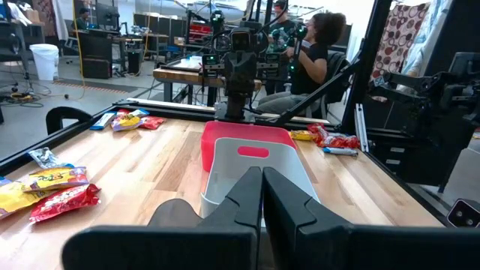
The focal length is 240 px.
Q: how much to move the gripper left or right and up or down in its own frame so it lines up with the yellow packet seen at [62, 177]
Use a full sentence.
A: The alignment correction needed for the yellow packet seen at [62, 177] in the gripper's own frame is 29.0 cm to the left and 13.2 cm down.
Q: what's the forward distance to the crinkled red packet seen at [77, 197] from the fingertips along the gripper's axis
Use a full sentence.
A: Projected onto the approach axis, the distance from the fingertips to the crinkled red packet seen at [77, 197] comes to 18.9 cm.
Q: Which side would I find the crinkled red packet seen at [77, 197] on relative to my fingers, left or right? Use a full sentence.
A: Measured against the claw, the crinkled red packet seen at [77, 197] lies left.
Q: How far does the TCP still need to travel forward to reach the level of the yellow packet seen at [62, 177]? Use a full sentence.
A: Only counting the approach direction, the yellow packet seen at [62, 177] is forward of the fingertip plane by 23.3 cm.
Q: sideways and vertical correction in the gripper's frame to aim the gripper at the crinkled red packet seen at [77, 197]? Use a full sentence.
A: The alignment correction needed for the crinkled red packet seen at [77, 197] in the gripper's frame is 23.9 cm to the left and 13.9 cm down.
